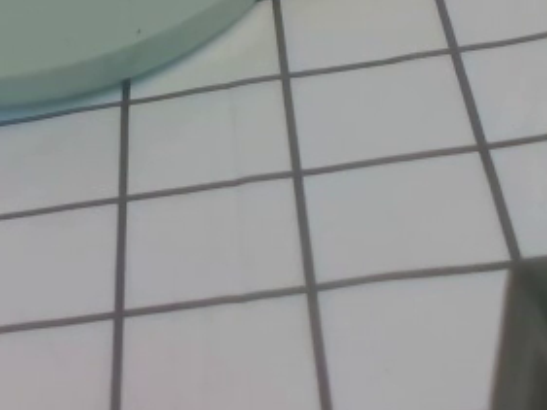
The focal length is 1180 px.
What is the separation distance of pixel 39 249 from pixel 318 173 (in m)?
0.08

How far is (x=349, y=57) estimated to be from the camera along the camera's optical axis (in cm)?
36.5

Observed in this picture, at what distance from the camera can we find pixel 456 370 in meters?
0.28

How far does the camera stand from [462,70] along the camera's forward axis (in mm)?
353

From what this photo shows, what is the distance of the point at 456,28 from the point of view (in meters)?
0.37

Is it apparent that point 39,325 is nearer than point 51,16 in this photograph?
Yes

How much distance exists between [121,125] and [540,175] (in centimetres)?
12.2

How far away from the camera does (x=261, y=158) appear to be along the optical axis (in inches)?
13.33

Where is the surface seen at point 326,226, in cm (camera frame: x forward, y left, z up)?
(31.6, -1.4, -0.6)

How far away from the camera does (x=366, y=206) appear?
319 mm

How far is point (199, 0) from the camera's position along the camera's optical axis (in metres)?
0.39

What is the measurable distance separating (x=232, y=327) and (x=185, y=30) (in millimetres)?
108

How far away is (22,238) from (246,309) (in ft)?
0.24

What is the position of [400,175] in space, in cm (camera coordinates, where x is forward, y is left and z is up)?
(32.5, -3.4, 0.8)

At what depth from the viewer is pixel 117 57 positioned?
35.3 centimetres

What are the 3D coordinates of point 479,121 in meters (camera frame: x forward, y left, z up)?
(0.336, -0.057, 0.023)

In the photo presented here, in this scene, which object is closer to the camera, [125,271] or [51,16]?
[125,271]

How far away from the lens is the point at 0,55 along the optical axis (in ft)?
1.25

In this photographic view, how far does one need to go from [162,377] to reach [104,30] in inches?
5.52

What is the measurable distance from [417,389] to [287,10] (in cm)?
15.6
